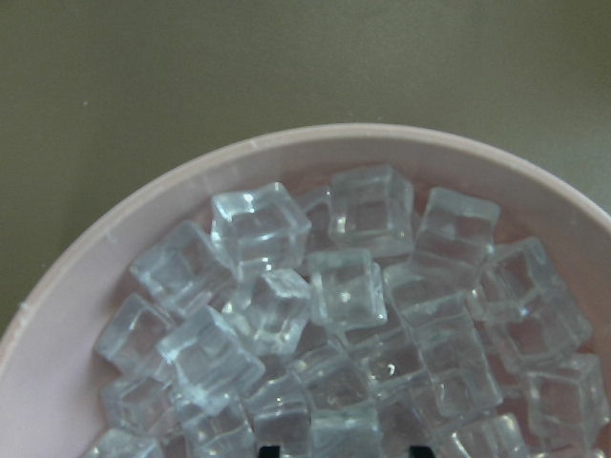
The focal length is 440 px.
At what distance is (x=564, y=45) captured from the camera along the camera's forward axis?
8.66 inches

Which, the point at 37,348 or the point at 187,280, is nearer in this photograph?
the point at 37,348

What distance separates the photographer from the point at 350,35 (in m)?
0.214

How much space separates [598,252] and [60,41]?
23.6 cm

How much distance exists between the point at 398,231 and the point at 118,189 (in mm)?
137

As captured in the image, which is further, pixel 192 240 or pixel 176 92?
pixel 176 92

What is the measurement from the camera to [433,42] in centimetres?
21.7

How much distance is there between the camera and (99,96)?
0.684 feet

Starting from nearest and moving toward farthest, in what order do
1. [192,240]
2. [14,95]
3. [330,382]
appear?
[192,240] → [330,382] → [14,95]

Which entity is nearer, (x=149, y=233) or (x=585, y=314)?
(x=149, y=233)

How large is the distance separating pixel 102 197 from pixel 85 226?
16 millimetres

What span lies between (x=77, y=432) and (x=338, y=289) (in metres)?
0.097

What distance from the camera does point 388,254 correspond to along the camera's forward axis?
15.0cm

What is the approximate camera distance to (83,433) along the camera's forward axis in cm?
14.5

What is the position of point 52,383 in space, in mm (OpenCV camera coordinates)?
(-74, 45, 128)

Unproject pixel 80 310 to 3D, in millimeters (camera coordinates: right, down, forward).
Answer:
(-64, 23, 124)

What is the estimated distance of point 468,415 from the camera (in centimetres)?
15.6

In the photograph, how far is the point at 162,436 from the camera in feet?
0.494

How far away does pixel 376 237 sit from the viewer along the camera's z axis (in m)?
0.146

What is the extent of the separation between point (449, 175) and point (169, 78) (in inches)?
5.65

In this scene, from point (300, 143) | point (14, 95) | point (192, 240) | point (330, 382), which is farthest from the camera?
point (14, 95)

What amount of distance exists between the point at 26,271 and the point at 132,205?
135 millimetres

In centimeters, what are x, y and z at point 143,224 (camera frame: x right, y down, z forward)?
(-4.4, -0.1, 11.9)
